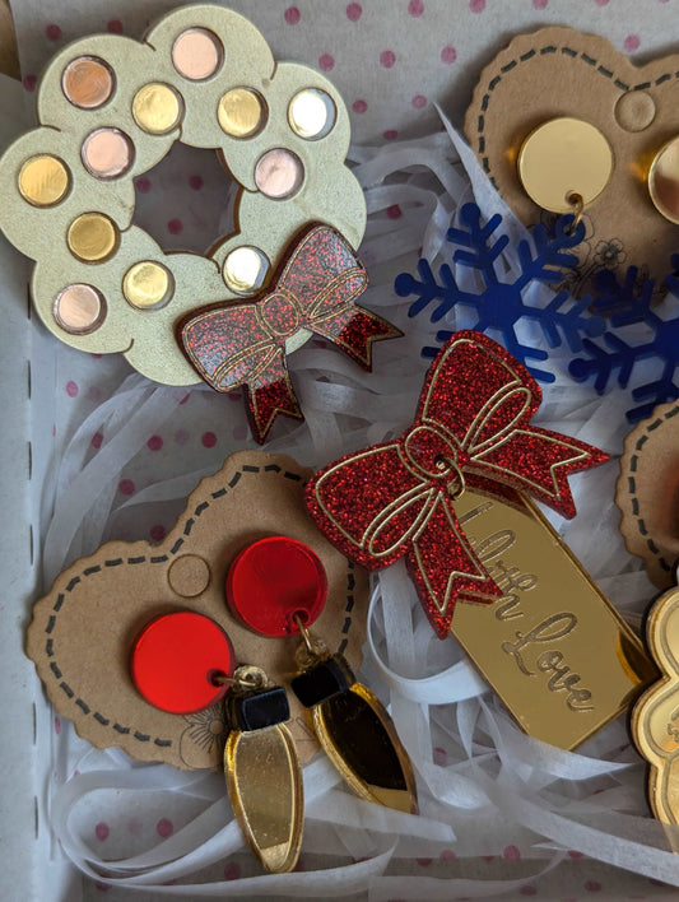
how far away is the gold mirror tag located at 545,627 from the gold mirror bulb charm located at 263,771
46 millimeters.
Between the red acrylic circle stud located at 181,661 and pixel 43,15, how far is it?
95 millimeters.
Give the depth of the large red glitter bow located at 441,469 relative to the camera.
192 millimeters.
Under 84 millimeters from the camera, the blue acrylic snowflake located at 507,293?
No.
